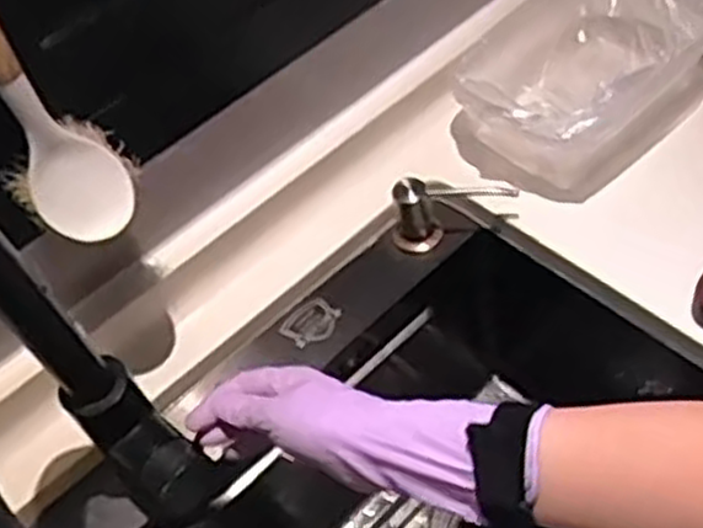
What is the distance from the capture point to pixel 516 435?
17.41 inches

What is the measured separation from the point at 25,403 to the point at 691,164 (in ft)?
2.058

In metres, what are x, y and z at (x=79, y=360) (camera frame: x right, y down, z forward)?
(-0.159, 0.057, 0.561)

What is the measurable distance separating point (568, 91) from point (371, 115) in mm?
195

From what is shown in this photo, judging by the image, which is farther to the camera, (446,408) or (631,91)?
(631,91)

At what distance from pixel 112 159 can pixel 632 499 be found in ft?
1.218

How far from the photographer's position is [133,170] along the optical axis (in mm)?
611

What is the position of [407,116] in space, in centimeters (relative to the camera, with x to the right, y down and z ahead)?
(5.1, -13.0, 80.8)

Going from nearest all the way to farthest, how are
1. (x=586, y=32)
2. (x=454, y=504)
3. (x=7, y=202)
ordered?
(x=454, y=504) → (x=7, y=202) → (x=586, y=32)

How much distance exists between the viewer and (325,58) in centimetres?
80.7

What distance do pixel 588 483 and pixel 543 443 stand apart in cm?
3.0

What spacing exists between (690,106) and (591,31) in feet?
0.376

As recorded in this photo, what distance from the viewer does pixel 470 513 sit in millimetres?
477

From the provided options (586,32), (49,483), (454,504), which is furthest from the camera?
(586,32)

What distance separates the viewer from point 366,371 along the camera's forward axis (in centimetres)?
75.3

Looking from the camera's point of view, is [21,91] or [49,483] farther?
[49,483]

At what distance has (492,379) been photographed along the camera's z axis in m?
0.913

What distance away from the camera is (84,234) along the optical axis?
58.0cm

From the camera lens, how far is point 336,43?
0.797 metres

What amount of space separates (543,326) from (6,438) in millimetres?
504

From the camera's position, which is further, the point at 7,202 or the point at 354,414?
the point at 7,202

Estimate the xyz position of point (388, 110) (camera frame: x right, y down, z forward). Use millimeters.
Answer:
(35, -133, 795)

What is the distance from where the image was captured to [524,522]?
1.521 ft
